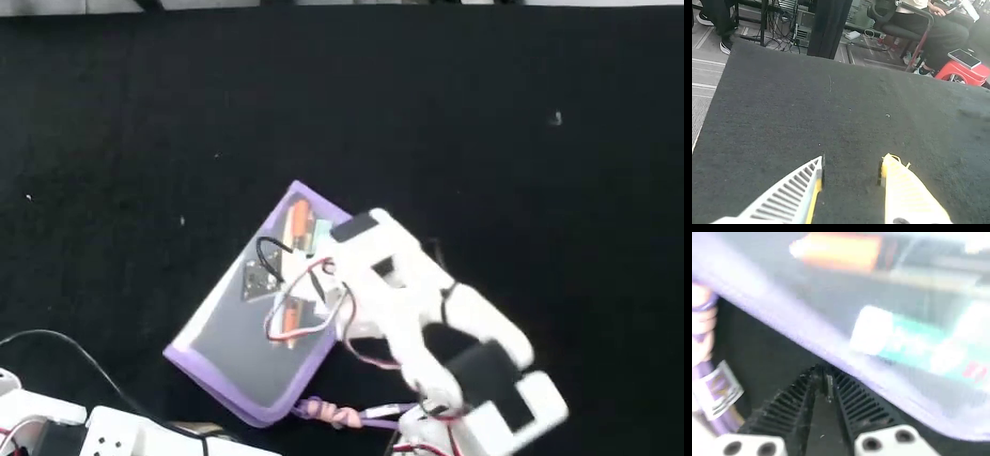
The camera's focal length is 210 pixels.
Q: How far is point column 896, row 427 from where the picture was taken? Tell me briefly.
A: Looks like 82 mm.
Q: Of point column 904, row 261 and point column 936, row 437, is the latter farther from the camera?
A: yes
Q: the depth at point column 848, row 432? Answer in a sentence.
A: It's about 85 mm away.
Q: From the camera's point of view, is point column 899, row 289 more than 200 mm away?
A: no
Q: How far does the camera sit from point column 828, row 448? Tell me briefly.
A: Close to 180 mm.
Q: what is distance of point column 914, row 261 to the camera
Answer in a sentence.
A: That's 103 mm.
